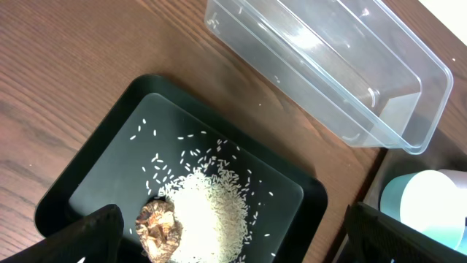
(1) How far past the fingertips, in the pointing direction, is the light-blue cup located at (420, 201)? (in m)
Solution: 0.201 metres
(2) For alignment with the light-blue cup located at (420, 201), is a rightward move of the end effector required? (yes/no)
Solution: yes
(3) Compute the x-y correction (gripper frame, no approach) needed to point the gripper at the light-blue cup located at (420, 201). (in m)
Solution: 0.280 metres right, then 0.178 metres down
